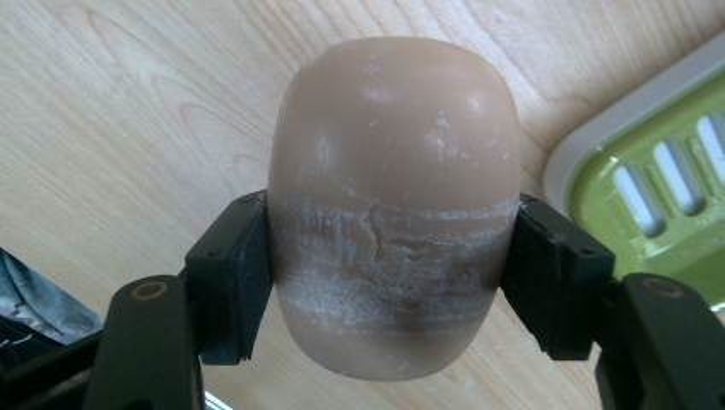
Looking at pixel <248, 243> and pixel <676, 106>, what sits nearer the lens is pixel <248, 243>.
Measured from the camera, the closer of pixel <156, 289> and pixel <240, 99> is pixel <156, 289>.
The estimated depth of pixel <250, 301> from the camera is 7.8cm.
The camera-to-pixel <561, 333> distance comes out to 7.5cm.
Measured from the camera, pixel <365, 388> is 22.3cm away.
